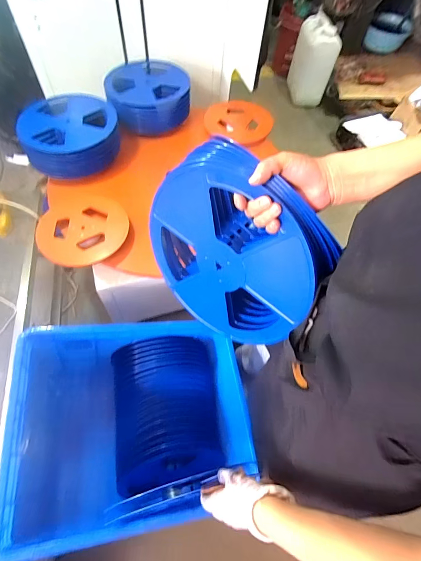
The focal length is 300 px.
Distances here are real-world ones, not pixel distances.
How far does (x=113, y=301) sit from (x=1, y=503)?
59.0 centimetres

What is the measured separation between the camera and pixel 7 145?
1856mm

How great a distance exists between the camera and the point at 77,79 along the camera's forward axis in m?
1.40

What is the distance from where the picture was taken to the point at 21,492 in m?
0.85

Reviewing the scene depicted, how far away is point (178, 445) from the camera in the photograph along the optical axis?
0.82m

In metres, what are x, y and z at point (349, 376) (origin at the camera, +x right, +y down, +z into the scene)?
(0.105, 0.073, 0.229)

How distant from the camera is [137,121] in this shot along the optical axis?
44.90 inches

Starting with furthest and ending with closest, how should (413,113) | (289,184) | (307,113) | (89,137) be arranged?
(307,113) → (413,113) → (89,137) → (289,184)

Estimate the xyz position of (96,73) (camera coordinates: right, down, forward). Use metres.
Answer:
(-0.522, -0.942, 1.401)

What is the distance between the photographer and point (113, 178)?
1.10 meters

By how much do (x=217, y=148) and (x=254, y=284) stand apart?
0.21 metres

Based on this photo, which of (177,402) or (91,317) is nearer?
(177,402)

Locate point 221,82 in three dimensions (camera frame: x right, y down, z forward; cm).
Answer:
(5.6, -106.0, 167.5)

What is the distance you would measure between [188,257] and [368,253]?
0.40 m

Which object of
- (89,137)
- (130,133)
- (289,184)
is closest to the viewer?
(289,184)

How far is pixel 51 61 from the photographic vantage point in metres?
1.25

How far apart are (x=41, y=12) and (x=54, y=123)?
46.5 centimetres

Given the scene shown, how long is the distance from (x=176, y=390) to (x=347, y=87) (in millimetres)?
2315

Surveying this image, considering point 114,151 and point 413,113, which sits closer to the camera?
point 114,151

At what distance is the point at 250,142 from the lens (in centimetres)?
124.3

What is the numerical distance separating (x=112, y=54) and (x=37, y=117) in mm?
552

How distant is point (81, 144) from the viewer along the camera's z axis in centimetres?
99.6
